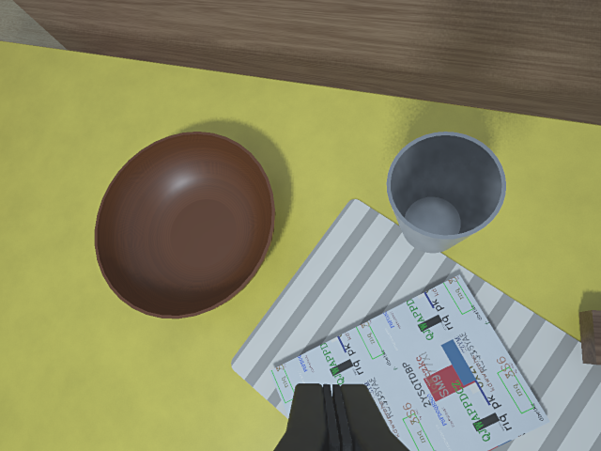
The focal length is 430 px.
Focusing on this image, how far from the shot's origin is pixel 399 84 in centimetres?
81.9

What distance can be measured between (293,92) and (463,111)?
0.626 feet

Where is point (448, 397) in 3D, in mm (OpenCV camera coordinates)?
(130, 151, 377)

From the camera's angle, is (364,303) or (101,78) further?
(101,78)

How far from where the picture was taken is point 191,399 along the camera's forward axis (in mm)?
435

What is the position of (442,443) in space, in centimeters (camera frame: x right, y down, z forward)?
(12.2, 18.7, 36.9)

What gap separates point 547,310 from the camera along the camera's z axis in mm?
391

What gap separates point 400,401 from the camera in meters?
0.384

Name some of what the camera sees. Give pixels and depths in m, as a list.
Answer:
- bowl (185,225): 0.484 m
- book (427,373): 0.386 m
- cup (444,189): 0.412 m

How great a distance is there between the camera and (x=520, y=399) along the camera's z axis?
1.200 ft

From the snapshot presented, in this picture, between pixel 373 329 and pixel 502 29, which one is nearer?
pixel 373 329

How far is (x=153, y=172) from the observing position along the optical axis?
479 millimetres

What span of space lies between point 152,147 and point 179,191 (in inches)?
2.26

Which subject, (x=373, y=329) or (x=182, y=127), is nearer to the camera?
(x=373, y=329)

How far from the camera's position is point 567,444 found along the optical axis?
36.0 cm

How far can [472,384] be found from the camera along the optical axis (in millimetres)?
376

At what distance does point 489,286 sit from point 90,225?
446 millimetres

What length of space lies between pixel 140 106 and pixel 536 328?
50.6 centimetres
